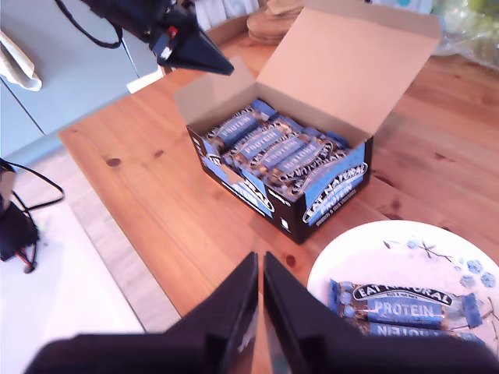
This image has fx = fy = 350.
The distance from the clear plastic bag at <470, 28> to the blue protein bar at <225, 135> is 0.468 meters.
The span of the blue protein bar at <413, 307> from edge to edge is 0.039 meters.
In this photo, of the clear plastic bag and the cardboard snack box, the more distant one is the clear plastic bag.
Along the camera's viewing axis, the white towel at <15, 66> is 1.679 meters out.
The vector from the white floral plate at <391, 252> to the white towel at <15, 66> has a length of 1.928 meters.
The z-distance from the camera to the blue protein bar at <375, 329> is 0.337 meters.
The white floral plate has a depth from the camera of 0.408 meters.
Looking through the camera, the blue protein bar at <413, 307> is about 0.344 meters away.
